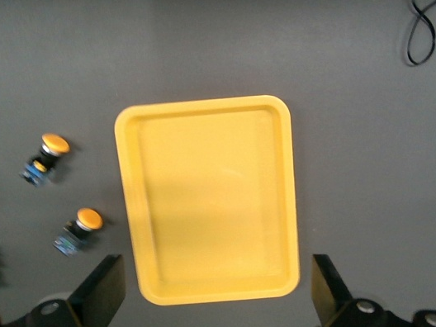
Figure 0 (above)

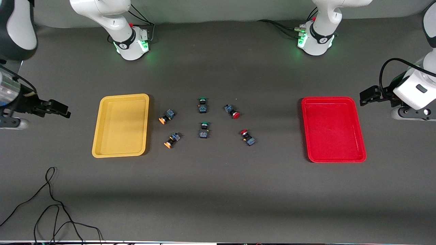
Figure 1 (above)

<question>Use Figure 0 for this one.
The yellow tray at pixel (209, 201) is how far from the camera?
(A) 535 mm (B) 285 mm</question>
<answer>(A)</answer>
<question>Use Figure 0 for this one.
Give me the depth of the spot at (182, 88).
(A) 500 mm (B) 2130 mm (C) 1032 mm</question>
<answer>(A)</answer>
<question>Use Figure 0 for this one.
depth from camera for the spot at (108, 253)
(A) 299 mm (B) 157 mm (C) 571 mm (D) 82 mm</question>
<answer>(C)</answer>
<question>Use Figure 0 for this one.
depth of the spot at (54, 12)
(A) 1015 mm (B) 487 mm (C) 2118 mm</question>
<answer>(B)</answer>
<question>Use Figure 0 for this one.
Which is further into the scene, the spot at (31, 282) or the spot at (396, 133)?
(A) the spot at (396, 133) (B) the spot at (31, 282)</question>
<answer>(B)</answer>
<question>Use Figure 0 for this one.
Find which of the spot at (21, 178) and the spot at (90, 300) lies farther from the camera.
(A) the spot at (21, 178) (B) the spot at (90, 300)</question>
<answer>(A)</answer>
